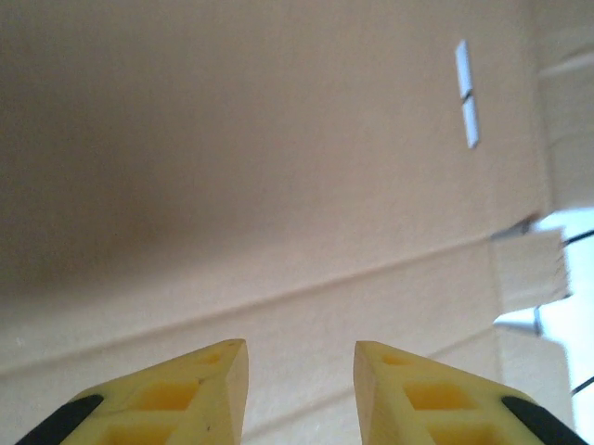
distance camera the cardboard at [278, 185]
Use cm. No need to be exact. Leave out the unit.

16

closest to cam between the spot at pixel [548, 344] and the spot at pixel [227, 160]?

spot at pixel [227, 160]

Of the spot at pixel [585, 261] and the spot at pixel [274, 67], which lies nearer to the camera?

spot at pixel [274, 67]

